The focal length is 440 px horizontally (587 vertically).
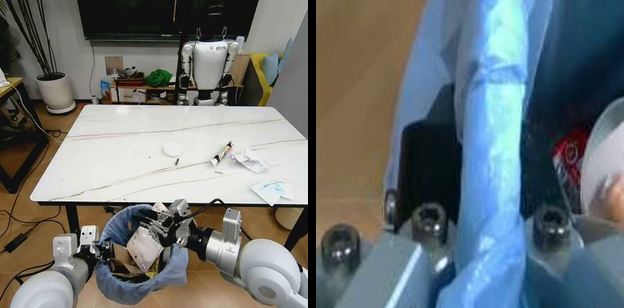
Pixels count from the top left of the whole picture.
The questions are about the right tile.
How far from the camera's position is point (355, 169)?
31.48 inches

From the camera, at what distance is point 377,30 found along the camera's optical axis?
0.87 m

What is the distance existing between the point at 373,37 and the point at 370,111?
11.6cm

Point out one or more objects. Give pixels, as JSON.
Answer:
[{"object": "red scrap", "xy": [569, 153]}]

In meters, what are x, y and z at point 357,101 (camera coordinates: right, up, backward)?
(-0.211, 0.074, -0.826)

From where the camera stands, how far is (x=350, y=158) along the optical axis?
80.1 centimetres

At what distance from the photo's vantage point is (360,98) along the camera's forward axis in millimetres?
830

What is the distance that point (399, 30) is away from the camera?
2.891 feet

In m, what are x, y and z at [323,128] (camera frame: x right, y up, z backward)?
(-0.266, 0.034, -0.795)

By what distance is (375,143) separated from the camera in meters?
0.82

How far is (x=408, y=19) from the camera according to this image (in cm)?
89.2

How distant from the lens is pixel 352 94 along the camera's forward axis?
0.82 meters
